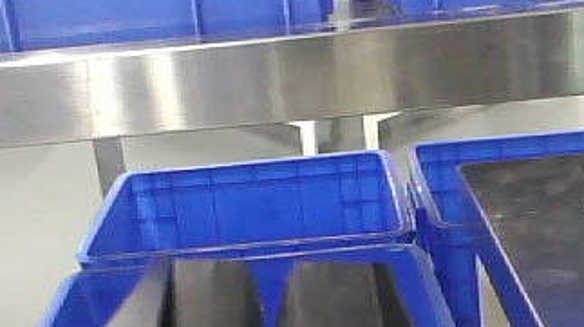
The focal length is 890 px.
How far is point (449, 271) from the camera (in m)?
1.13
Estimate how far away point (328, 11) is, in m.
0.65
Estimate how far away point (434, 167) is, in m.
1.41
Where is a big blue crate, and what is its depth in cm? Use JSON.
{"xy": [335, 199], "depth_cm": 145.6}
